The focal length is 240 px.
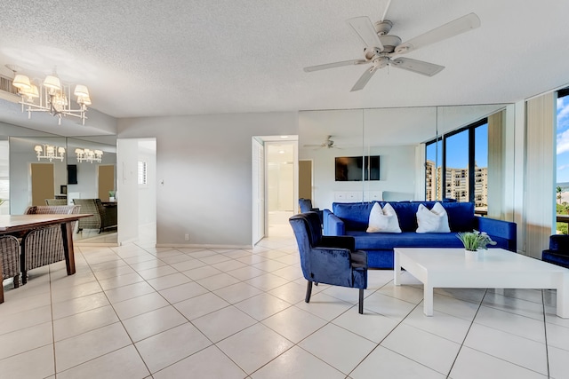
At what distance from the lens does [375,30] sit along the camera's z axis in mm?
1859

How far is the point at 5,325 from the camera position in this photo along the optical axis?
1.99 metres

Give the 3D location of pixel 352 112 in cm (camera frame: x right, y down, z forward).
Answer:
(123, -140, 432)

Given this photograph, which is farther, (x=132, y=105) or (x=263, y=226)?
(x=263, y=226)

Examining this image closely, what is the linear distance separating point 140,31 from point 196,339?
2586mm

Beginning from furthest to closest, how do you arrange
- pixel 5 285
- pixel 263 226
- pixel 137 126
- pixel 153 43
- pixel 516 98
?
pixel 263 226
pixel 137 126
pixel 516 98
pixel 5 285
pixel 153 43

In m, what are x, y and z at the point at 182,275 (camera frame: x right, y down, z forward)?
(-1.32, 1.12, 3.10)

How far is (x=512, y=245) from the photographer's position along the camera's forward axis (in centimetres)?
307

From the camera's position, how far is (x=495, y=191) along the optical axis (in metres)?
4.17

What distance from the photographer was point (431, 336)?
70.8 inches

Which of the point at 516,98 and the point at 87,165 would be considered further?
the point at 87,165

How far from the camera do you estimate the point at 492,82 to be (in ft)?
10.5

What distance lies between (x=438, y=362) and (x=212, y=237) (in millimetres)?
3747

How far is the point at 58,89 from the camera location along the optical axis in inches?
99.4

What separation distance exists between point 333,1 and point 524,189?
4.27 metres

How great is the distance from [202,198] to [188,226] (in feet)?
1.97

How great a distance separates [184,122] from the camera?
14.7ft

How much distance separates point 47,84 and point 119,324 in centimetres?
245

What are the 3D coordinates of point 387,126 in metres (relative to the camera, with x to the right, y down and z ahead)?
(1.89, -1.16, 4.41)

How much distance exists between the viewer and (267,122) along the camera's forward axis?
4.34 meters

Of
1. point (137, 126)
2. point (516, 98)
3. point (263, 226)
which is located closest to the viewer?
point (516, 98)

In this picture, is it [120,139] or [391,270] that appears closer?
[391,270]

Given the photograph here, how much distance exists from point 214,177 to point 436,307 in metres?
3.74
